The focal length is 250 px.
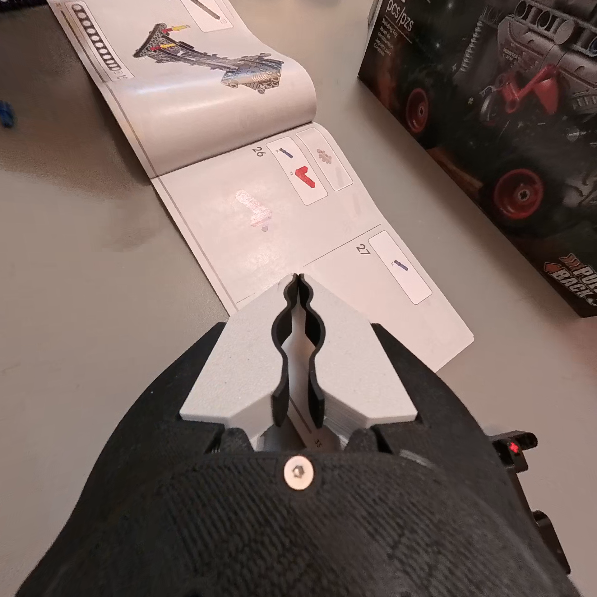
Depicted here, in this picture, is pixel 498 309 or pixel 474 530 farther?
pixel 498 309

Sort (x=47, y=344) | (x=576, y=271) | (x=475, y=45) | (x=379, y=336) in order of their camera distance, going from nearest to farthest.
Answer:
(x=379, y=336)
(x=47, y=344)
(x=475, y=45)
(x=576, y=271)

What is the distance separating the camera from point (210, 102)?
15.4 centimetres

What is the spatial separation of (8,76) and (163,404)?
0.25 meters

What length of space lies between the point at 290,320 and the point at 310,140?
148 millimetres

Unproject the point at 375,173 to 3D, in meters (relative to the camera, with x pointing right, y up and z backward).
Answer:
(0.059, 0.095, -0.191)

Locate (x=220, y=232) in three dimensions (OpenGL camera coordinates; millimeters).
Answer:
(-49, 41, -156)

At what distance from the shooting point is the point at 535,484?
0.475ft

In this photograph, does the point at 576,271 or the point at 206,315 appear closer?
the point at 206,315

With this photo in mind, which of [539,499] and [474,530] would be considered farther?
[539,499]

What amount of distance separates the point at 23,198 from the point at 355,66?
268 mm

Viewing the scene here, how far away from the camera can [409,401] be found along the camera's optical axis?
0.221ft

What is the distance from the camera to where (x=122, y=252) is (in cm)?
14.6

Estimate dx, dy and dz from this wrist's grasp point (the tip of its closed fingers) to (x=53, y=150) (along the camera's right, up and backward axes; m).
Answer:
(-0.153, 0.078, -0.003)

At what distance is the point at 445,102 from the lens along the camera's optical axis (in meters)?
0.18

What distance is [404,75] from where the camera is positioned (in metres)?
0.19

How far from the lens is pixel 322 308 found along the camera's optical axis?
10.3cm

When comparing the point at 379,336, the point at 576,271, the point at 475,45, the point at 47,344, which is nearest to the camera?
the point at 379,336

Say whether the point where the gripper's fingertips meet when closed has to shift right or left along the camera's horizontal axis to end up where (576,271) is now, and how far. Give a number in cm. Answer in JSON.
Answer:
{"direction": "right", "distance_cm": 18.8}

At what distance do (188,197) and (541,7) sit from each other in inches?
8.17

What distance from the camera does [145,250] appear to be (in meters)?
0.15

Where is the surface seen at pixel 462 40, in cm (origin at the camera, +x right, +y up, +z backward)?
(10.0, 15.7, -15.2)

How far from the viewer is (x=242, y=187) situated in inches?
6.54

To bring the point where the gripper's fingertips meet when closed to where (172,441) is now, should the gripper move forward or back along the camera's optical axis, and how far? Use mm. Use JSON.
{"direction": "back", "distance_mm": 94}

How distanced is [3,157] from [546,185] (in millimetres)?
333

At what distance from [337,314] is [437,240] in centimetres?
12.9

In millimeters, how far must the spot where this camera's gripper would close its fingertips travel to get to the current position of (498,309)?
143
